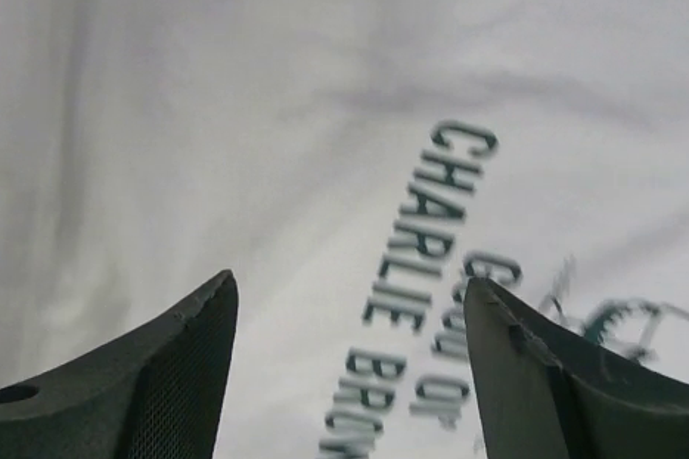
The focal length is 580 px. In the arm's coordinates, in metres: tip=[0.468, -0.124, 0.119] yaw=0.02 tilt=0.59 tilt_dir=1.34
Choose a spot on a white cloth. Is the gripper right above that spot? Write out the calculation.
White cloth: at (201, 65)
Spot straight below the gripper: (320, 192)
Offset right in the picture ≈ -0.043 m
Offset up in the picture ≈ 0.051 m
Picture right, in the arm's axes = (cos(yaw), sin(yaw)) = (cos(0.02), sin(0.02)) = (1.000, 0.020)
Picture up, in the arm's axes = (-sin(yaw), cos(yaw)) = (-0.020, 1.000)
Move = offset right * picture right + offset up * picture up = -0.043 * (1.000, 0.020) + 0.051 * (-0.020, 1.000) = (-0.044, 0.050) m
Goal = tip + move = (0.468, -0.124) + (-0.044, 0.050) = (0.424, -0.074) m
Distance to move = sqrt((-0.044)^2 + 0.050^2) = 0.067 m
Lined up (within 0.02 m)? 0.067 >= 0.02, so no
